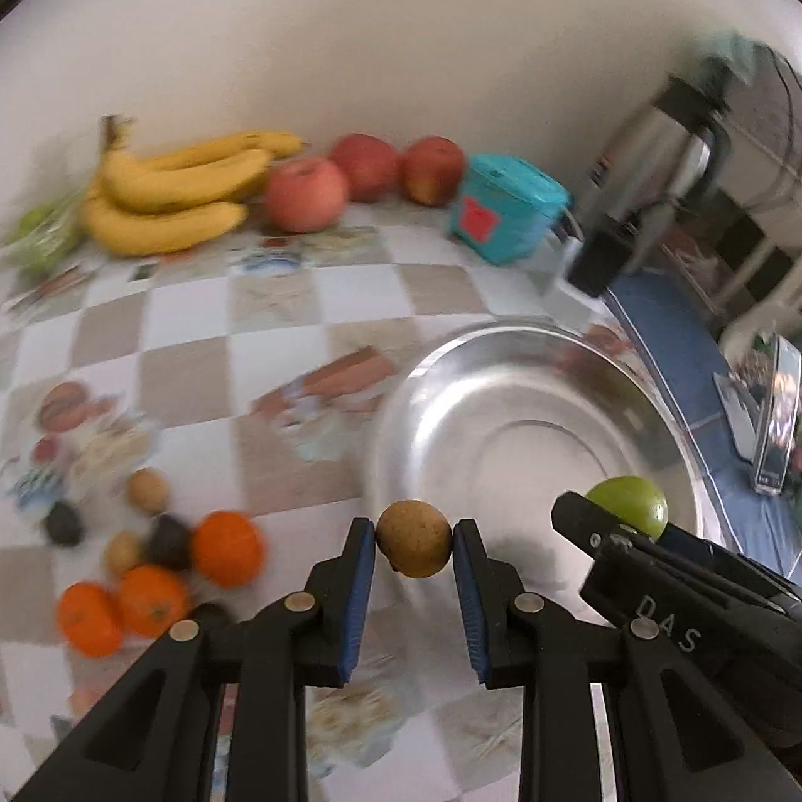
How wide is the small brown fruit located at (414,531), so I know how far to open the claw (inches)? Edge to edge, the small brown fruit located at (414,531) spans 0.9 in.
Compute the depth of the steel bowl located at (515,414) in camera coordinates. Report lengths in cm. The range from the camera to the steel bowl located at (515,414) is 25.4 cm.
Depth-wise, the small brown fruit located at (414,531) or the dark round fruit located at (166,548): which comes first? Between the small brown fruit located at (414,531) and the dark round fruit located at (166,548), the lens is nearest to the small brown fruit.
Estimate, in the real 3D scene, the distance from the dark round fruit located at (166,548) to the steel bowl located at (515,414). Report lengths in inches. Measured in 3D, the distance from the dark round fruit located at (166,548) to the steel bowl located at (515,414) is 8.8 in.
